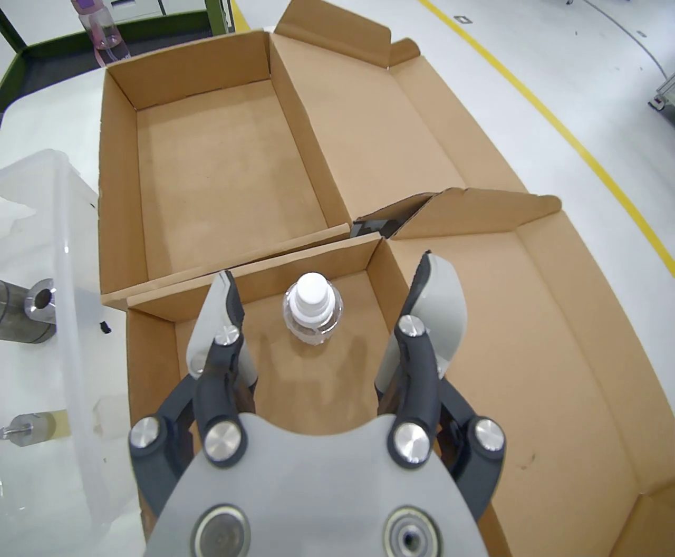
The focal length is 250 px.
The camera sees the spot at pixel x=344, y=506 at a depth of 1.9 inches.
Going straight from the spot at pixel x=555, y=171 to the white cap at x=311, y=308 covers 62.5 inches.
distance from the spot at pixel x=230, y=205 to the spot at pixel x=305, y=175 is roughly 3.8 inches
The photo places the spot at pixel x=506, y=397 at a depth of 7.4 inches.
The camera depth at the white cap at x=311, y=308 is 5.0 inches.
